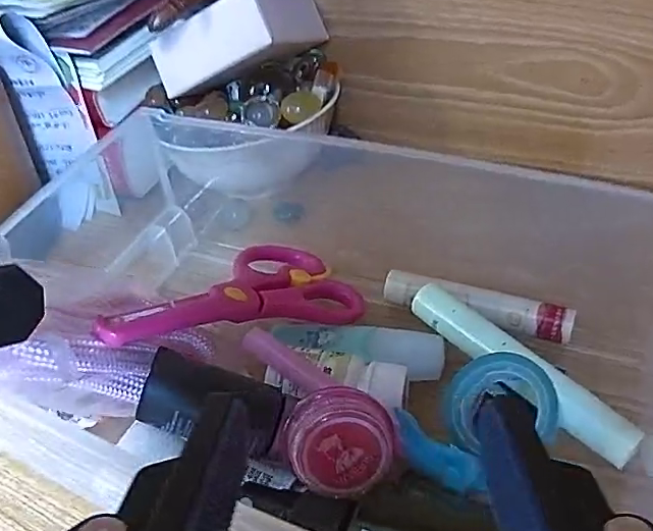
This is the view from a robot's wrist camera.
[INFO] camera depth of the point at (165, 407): 18.8 cm.
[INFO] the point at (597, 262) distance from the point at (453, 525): 12.3 cm.
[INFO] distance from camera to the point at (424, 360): 23.7 cm.
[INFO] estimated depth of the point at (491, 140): 35.4 cm.
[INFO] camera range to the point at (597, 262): 23.2 cm.
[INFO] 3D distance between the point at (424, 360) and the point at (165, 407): 10.1 cm.
